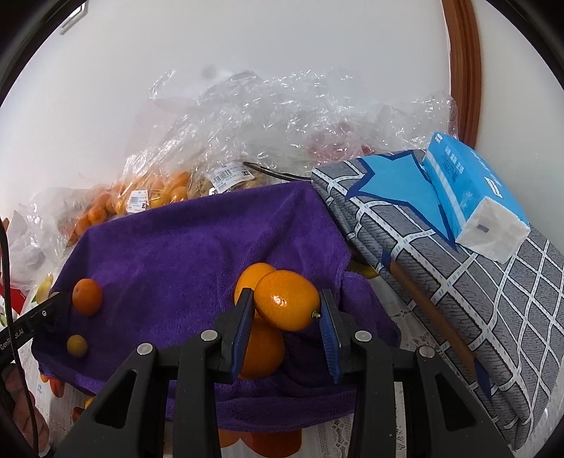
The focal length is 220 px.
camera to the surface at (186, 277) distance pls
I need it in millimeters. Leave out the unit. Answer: 185
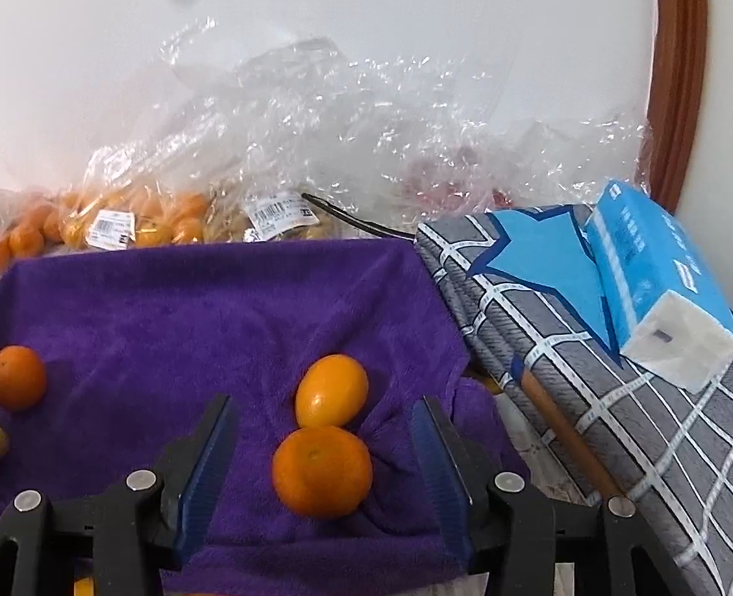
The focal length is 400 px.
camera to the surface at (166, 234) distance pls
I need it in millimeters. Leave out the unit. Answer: 304
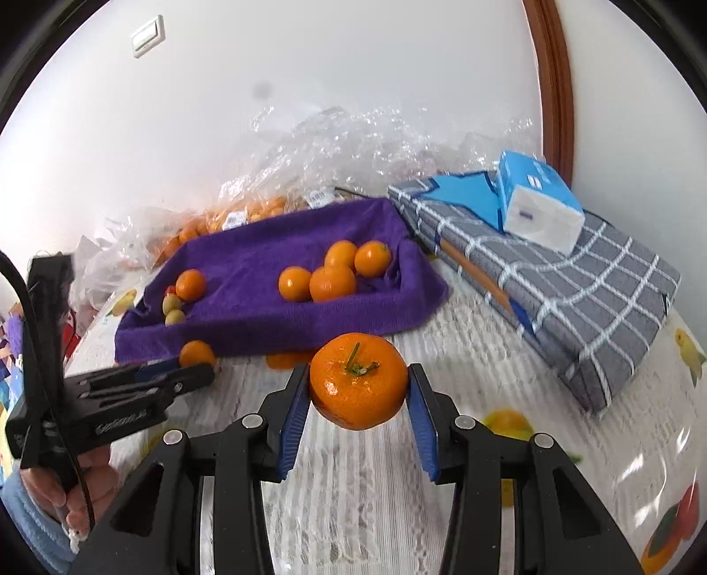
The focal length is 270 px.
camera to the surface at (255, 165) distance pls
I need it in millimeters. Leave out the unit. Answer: 445
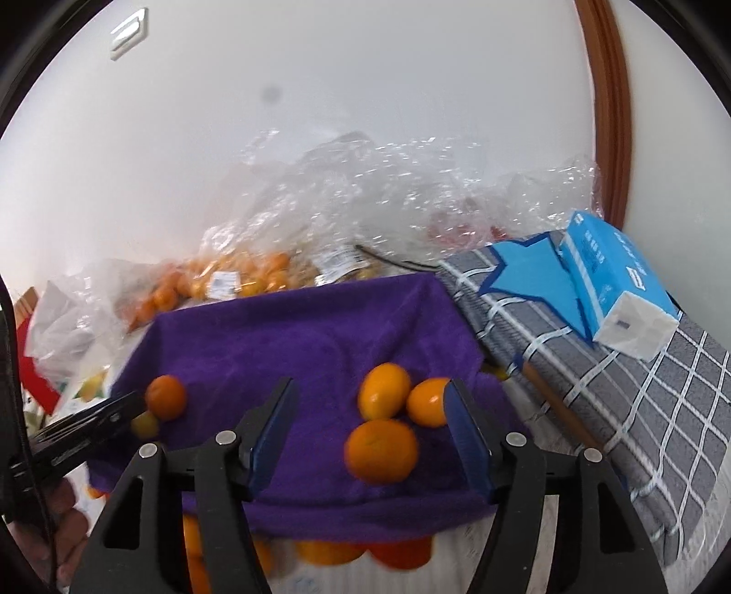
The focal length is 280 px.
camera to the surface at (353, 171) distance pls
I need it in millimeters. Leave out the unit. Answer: 334
